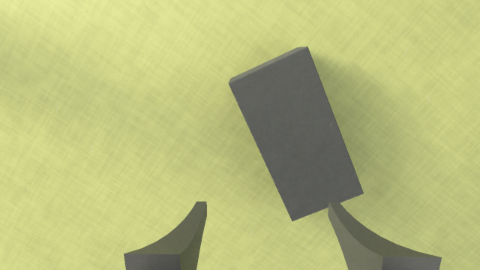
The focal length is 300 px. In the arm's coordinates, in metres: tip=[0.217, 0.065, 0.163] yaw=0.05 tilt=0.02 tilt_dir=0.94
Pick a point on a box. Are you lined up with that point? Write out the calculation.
Box: pixel (296, 133)
Spot straight below the gripper: (256, 134)
Offset right in the image: about 0.030 m
Offset up in the image: about 0.014 m
Image right, in the arm's axes = (cos(yaw), sin(yaw)) = (cos(0.05), sin(0.05)) = (0.999, 0.050)
Image up, in the arm's axes = (-sin(yaw), cos(yaw)) = (-0.050, 0.999)
Move = offset right * image right + offset up * image up = 0.030 * (0.999, 0.050) + 0.014 * (-0.050, 0.999) = (0.029, 0.015) m
New position = tip + move = (0.217, 0.065) + (0.029, 0.015) = (0.246, 0.080) m
Distance to move = sqrt(0.029^2 + 0.015^2) = 0.033 m
Lined up (within 0.02 m)? 0.033 >= 0.02, so no
